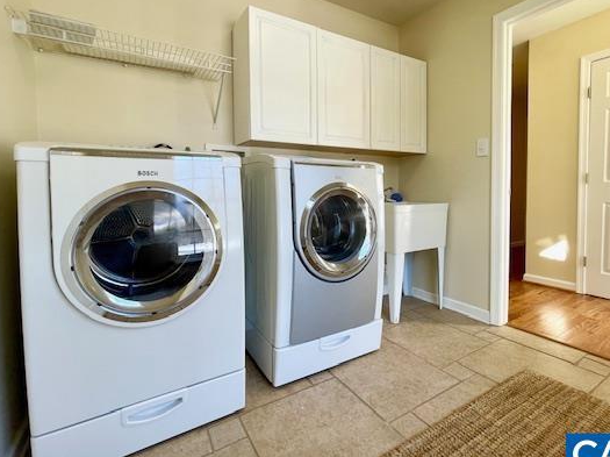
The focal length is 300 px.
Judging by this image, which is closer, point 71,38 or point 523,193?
point 71,38

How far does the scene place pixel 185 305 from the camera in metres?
1.11

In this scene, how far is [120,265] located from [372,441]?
1.08 m

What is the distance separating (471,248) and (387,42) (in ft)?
6.05

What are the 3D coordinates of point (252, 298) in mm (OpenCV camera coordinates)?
(-267, 361, 1628)

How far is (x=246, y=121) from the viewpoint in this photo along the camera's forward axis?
5.72ft

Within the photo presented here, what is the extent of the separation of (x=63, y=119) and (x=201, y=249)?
1.10m

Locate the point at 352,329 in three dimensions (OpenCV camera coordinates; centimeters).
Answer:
(25, 52, 159)

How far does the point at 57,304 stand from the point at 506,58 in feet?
8.41

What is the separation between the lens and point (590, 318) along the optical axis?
6.74ft

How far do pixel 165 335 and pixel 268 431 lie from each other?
1.76ft

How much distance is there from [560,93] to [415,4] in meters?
1.60

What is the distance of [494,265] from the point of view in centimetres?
197

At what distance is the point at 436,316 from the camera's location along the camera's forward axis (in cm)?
216

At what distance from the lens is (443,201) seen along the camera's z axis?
2.27 m

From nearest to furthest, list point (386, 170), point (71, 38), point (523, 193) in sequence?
1. point (71, 38)
2. point (386, 170)
3. point (523, 193)

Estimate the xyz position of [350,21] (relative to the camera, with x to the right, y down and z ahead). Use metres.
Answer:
(0.36, -1.64, 2.32)

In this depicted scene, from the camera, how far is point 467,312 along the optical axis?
2.15 meters

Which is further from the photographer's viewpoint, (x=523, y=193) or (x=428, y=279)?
(x=523, y=193)

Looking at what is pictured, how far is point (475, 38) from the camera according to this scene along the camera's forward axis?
6.42ft

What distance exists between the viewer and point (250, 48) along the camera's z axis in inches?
65.5

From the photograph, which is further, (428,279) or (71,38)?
(428,279)

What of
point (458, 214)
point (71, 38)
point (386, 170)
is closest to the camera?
point (71, 38)
